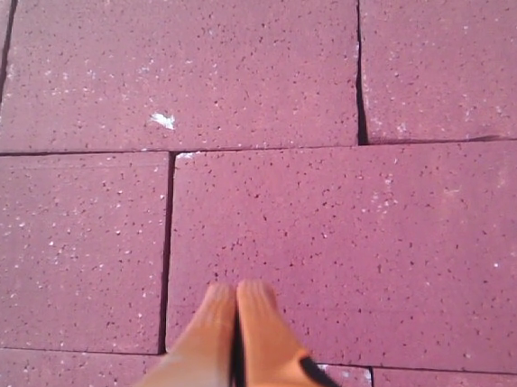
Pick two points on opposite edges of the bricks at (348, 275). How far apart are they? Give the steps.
Actual size ≈ 11.6 cm
Edge pixels: (348, 148), (348, 363)
Apparent size = 363 − 148 = 215 px
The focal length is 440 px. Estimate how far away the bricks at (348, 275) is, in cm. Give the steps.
Distance = focal length × actual size / apparent size = 440 × 11.6 / 215 = 23.7 cm
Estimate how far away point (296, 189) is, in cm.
25.5
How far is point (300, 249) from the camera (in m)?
0.247
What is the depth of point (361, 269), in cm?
24.0
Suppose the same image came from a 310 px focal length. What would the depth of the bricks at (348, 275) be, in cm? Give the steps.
Distance = focal length × actual size / apparent size = 310 × 11.6 / 215 = 16.7 cm
